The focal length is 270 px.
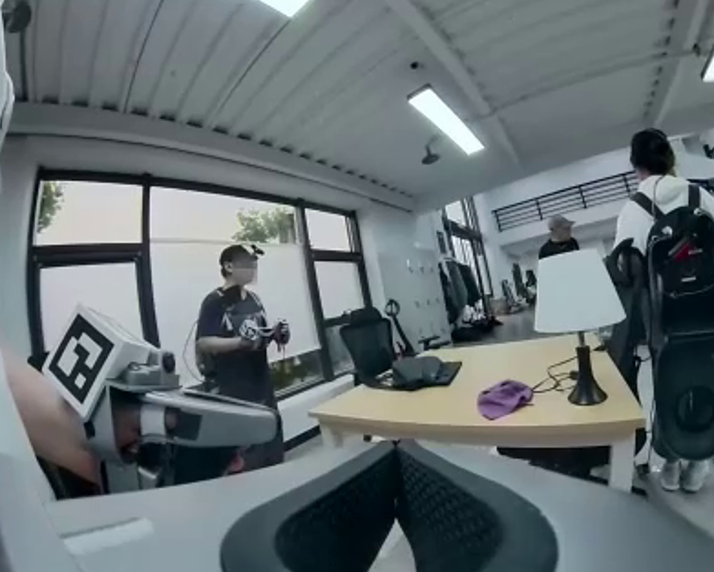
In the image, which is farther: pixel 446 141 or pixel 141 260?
pixel 446 141

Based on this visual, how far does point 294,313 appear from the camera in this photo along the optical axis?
3.087m

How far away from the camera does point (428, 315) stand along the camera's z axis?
3689 millimetres

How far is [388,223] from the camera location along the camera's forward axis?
13.957ft

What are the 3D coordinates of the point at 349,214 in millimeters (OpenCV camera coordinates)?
(-118, -1053, 4062)

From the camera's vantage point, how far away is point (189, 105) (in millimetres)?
1885

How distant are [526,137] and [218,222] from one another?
3.722 meters

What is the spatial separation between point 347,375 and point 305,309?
3.037ft

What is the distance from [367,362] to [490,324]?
11.018 feet

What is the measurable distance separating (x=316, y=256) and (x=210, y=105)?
1983 mm

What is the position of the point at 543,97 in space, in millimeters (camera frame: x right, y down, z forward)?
(1819, -1976, 2149)

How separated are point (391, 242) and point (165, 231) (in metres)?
2.962

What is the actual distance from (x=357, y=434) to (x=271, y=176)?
277.8cm

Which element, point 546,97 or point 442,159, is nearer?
point 546,97

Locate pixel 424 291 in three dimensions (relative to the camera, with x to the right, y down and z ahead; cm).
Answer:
(93.7, 7.1, 376.4)

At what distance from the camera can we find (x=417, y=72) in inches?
76.22

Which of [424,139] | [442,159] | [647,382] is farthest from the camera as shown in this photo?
[442,159]

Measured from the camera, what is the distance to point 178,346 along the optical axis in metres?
2.130

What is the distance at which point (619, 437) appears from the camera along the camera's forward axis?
14.51 inches

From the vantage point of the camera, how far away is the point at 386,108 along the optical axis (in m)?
2.386

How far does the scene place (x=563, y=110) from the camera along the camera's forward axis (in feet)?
7.598

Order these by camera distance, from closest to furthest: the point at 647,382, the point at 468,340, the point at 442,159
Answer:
the point at 647,382 → the point at 442,159 → the point at 468,340

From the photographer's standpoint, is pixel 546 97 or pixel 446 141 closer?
pixel 546 97
